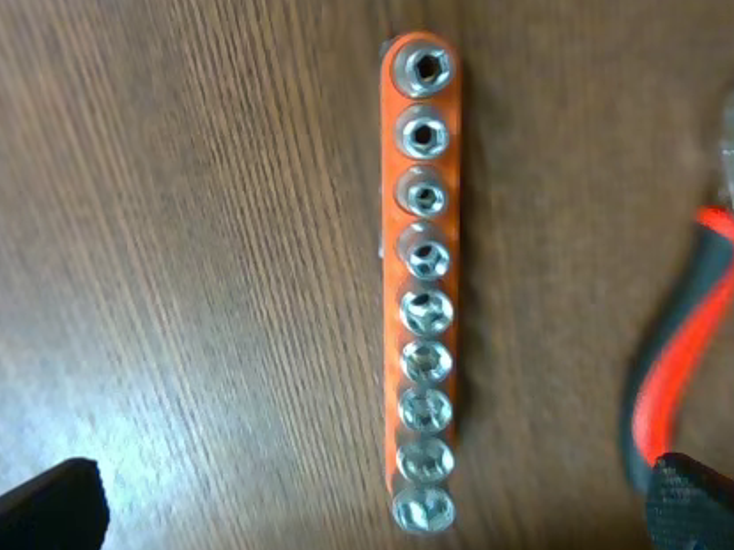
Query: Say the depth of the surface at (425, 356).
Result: 13.8cm
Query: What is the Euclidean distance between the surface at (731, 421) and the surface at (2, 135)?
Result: 21.3cm
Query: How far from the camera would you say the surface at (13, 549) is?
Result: 7.3cm
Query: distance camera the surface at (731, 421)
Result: 17.0cm
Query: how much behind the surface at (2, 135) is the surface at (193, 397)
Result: 2.7cm
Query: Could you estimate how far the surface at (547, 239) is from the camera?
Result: 14.7cm
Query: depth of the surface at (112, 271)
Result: 14.6cm
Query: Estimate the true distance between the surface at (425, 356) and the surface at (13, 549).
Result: 8.9cm
